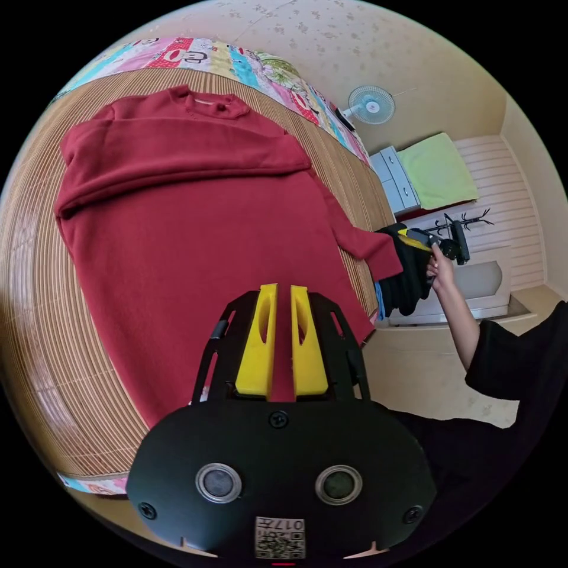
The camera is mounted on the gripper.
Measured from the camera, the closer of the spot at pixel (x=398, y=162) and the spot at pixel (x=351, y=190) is the spot at pixel (x=351, y=190).
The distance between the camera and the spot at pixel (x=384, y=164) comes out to one hundred seventy-six centimetres.
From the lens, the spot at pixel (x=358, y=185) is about seventy centimetres away.
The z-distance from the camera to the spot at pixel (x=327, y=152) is fifty-five centimetres.
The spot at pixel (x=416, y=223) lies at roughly one hundred ninety-six centimetres from the camera.
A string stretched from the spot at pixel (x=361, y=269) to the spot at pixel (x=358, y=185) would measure fifty-two centimetres.
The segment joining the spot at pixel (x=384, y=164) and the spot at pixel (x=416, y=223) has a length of ninety-nine centimetres.
